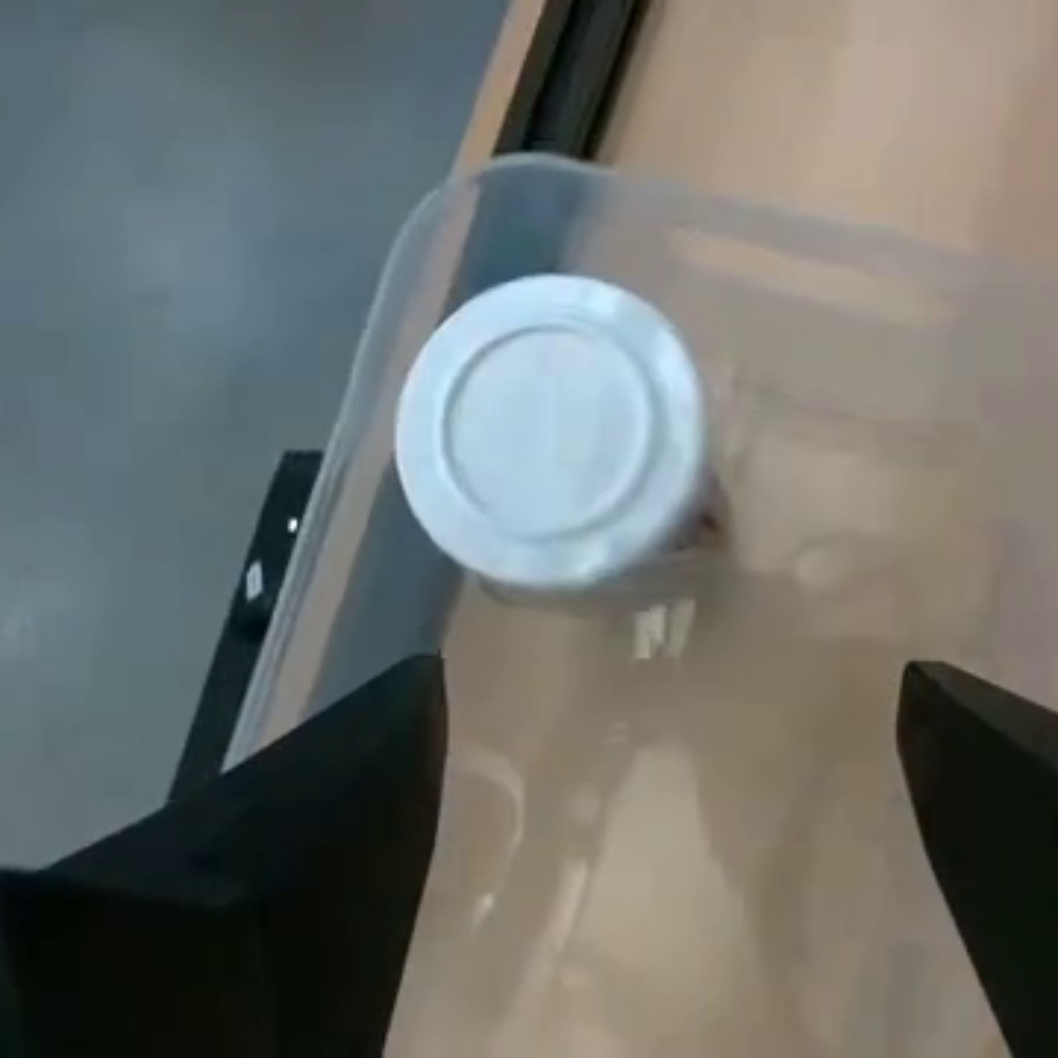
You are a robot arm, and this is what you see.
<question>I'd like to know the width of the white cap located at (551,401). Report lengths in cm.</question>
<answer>4.2 centimeters</answer>
